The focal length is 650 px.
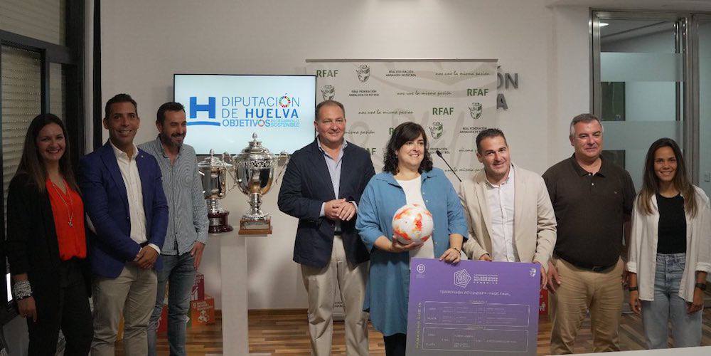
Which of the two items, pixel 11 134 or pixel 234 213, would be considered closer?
pixel 11 134

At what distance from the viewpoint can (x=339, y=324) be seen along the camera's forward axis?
4820 mm

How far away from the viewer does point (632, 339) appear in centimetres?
434

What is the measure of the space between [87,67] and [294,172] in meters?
2.20

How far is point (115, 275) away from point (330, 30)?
2664 millimetres

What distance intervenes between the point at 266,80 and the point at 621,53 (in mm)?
2783

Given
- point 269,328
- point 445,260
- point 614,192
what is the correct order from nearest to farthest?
point 445,260
point 614,192
point 269,328

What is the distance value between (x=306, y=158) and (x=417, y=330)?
1110mm

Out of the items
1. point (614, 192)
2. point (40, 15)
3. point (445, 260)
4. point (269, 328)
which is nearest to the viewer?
point (445, 260)

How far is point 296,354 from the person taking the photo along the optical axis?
415 centimetres

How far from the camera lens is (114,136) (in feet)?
9.98

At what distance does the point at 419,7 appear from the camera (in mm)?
5000

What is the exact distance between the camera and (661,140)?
3035mm

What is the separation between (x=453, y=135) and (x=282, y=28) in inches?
60.1

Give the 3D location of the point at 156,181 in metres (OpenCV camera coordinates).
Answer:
(-0.97, 0.02, 3.16)

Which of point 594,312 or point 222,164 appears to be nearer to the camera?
point 594,312

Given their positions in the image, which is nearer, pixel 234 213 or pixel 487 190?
pixel 487 190

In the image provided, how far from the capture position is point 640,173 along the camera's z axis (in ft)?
17.1

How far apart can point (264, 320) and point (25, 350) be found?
175cm

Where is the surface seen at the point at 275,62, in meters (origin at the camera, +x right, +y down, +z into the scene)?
(-0.60, -0.87, 4.88)

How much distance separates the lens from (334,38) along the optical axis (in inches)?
194

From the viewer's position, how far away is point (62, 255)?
280 cm

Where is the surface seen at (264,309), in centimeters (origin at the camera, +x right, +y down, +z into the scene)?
(-71, 102, 504)
